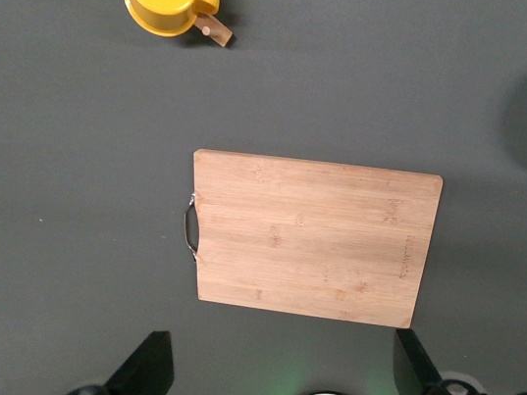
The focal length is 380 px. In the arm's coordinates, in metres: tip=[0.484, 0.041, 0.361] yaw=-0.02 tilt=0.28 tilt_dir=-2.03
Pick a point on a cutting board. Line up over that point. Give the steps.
Cutting board: at (312, 238)
Spot straight below the gripper: (332, 167)
Offset right in the image ≈ -0.027 m
Offset up in the image ≈ -0.102 m
Image right, in the arm's axes = (cos(yaw), sin(yaw)) = (cos(-0.02), sin(-0.02)) = (1.000, -0.020)
Image up, in the arm's axes = (-sin(yaw), cos(yaw)) = (0.020, 1.000)
Move = offset right × image right + offset up × image up = -0.027 × (1.000, -0.020) + (-0.102) × (0.020, 1.000) = (-0.029, -0.101) m
Goal = tip + move = (0.484, 0.041) + (-0.029, -0.101) = (0.455, -0.060) m
Distance to move = √((-0.029)² + (-0.101)²) = 0.105 m
Lined up to begin with (within 0.02 m)? 0.105 ≥ 0.02, so no
